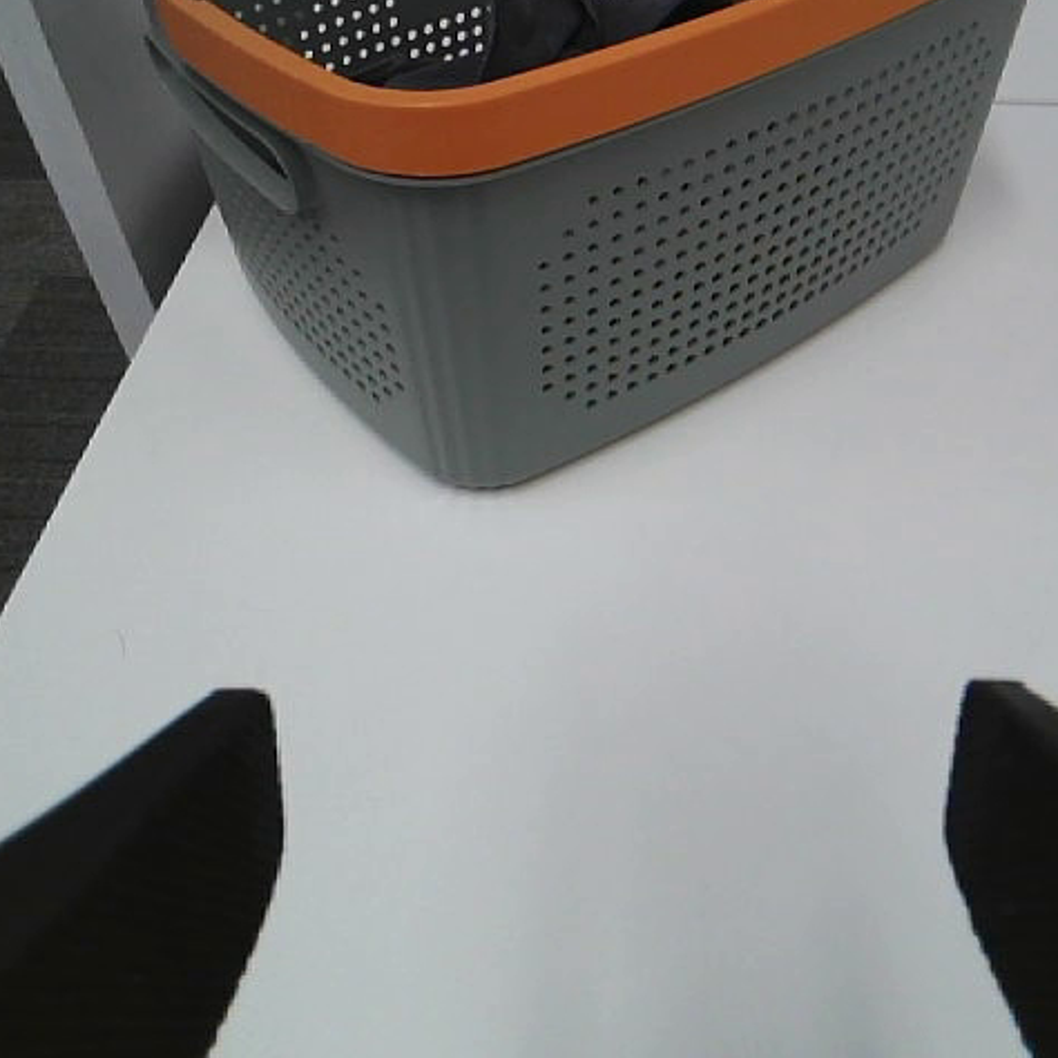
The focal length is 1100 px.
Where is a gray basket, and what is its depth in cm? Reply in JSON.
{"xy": [773, 280], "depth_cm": 48.1}
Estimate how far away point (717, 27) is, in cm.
35.6
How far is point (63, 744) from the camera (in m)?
0.399
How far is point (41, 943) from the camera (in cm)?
7.3
